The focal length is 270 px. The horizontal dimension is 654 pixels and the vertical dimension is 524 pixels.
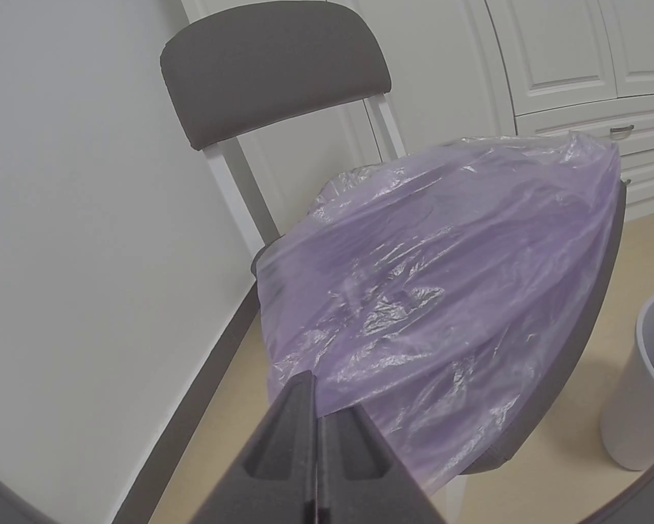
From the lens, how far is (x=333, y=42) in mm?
362

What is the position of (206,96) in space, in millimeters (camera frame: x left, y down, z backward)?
(161, -222, -296)

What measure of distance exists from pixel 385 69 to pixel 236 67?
280 millimetres

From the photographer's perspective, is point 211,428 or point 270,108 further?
point 211,428

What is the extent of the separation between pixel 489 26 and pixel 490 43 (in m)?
0.046

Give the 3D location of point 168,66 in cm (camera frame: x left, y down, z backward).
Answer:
(21.4, -26.2, -26.7)

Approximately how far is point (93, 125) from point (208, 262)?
535mm

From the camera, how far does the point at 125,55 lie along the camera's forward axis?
51.5 cm

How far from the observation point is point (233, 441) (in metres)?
0.575

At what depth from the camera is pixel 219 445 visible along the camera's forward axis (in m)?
0.570

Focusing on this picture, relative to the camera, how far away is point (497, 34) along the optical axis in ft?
1.523

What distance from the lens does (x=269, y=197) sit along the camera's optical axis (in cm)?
83.0

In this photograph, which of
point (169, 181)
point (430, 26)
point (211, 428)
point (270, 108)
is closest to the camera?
point (270, 108)

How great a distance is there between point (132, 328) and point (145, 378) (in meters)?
0.129

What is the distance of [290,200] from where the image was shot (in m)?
0.824

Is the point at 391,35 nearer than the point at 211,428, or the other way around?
the point at 391,35

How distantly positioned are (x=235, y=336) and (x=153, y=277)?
1.207 ft

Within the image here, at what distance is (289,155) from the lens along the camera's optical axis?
74.4 cm

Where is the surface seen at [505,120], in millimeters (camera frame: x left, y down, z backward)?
(-495, -375, -585)

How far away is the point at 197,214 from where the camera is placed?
32.24 inches

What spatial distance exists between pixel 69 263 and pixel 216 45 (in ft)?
1.695

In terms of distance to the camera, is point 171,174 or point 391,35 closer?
point 391,35

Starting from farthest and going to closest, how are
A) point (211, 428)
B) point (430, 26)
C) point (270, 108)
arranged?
point (211, 428), point (430, 26), point (270, 108)
